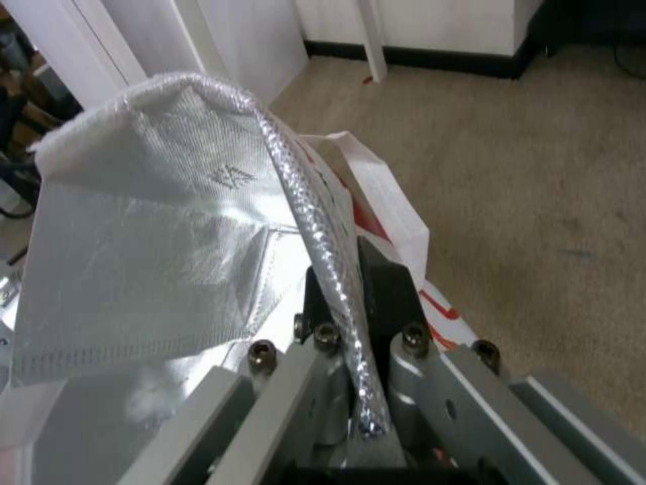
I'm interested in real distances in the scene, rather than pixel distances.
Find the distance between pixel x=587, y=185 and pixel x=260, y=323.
Approximately 0.732 meters.
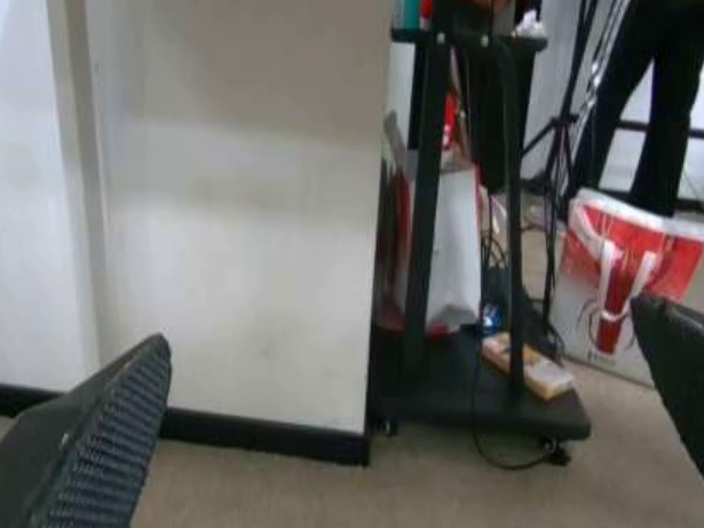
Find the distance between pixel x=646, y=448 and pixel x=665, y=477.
Approximately 0.075 meters.
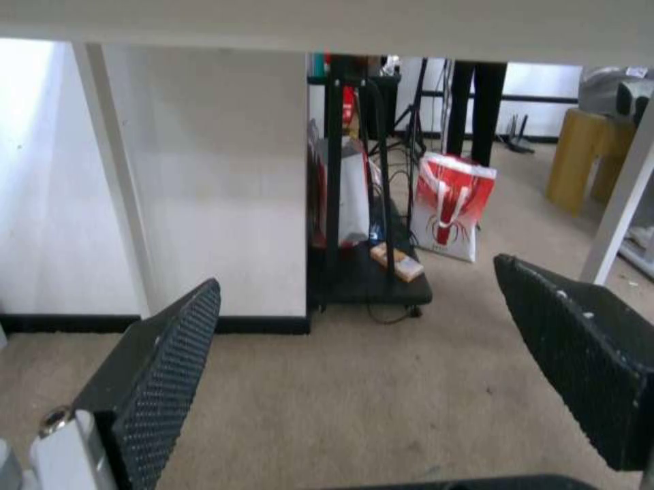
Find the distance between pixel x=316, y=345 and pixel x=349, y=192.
Approximately 0.392 meters.
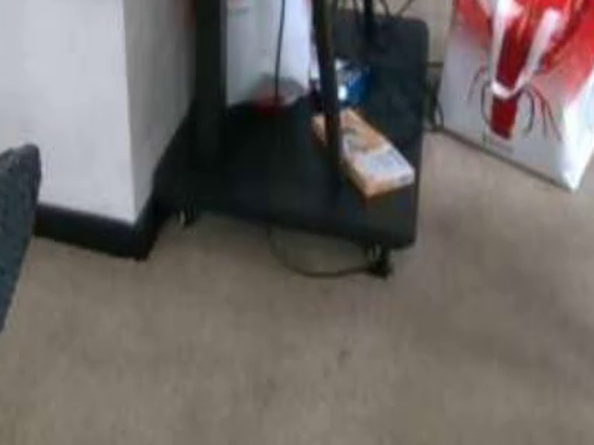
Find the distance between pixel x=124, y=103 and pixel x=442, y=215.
Approximately 0.566 meters.
